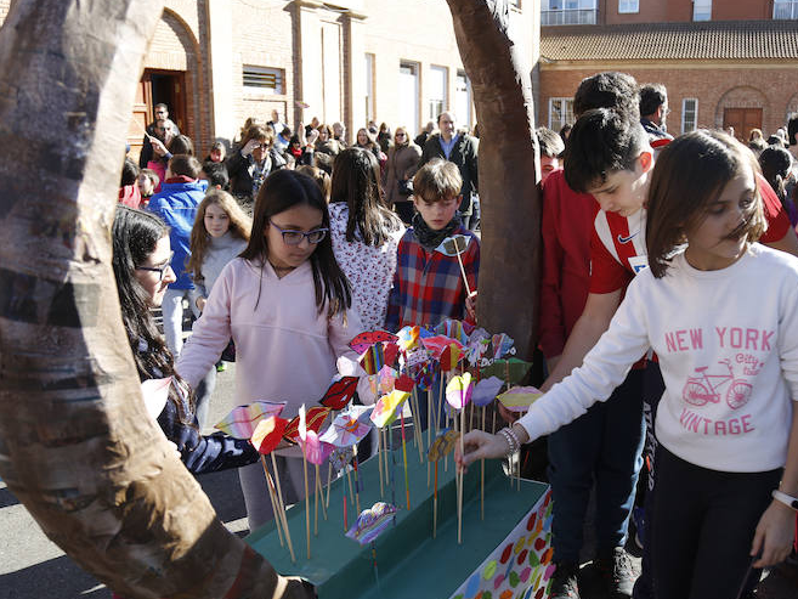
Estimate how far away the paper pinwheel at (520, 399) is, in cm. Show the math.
Edge pixels: (502, 409), (540, 390)
Actual size ≈ 11.4 cm
Apparent size = √((540 - 502)² + (409 - 390)²) = 42 px
Focal length ≈ 710 px
Depth = focal length × actual size / apparent size = 710 × 11.4 / 42 = 192.7 cm
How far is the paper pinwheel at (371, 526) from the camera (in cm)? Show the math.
Edge pixels: (352, 540), (391, 504)
Actual size ≈ 11.2 cm
Apparent size = √((391 - 352)² + (540 - 504)²) = 53 px
Depth = focal length × actual size / apparent size = 710 × 11.2 / 53 = 150.0 cm
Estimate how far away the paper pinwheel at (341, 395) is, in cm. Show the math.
Edge pixels: (354, 376), (331, 410)
Actual size ≈ 10.7 cm
Apparent size = √((354 - 331)² + (410 - 376)²) = 41 px
Depth = focal length × actual size / apparent size = 710 × 10.7 / 41 = 185.3 cm
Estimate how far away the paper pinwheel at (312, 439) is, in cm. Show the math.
Edge pixels: (311, 408), (319, 465)
Actual size ≈ 12.6 cm
Apparent size = √((319 - 311)² + (465 - 408)²) = 58 px
Depth = focal length × actual size / apparent size = 710 × 12.6 / 58 = 154.2 cm
